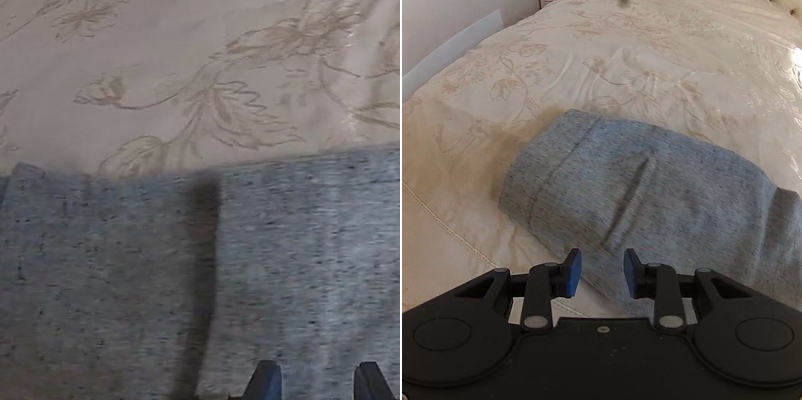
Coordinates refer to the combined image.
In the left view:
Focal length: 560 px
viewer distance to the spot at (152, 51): 38.9 cm.
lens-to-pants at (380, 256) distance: 21.9 cm.
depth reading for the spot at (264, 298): 22.8 cm.
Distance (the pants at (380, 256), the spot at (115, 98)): 21.6 cm.
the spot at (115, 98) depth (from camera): 36.7 cm.
